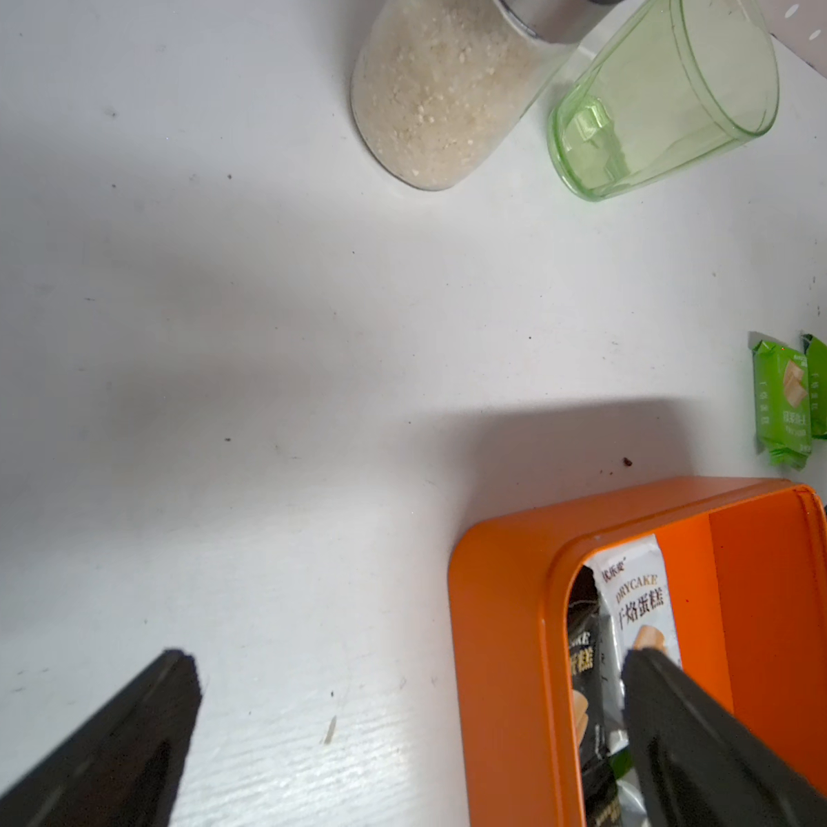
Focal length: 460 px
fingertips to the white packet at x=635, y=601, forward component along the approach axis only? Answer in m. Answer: 0.073 metres
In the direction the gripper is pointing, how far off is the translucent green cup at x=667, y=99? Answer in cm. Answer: 15.8 centimetres
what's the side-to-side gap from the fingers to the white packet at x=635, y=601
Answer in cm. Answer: Right 9.2 centimetres
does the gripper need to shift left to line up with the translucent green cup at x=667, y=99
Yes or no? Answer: No
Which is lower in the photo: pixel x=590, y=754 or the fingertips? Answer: Pixel x=590, y=754
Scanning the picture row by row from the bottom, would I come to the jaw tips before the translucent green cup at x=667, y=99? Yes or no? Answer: Yes
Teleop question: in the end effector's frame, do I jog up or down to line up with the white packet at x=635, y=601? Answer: Down
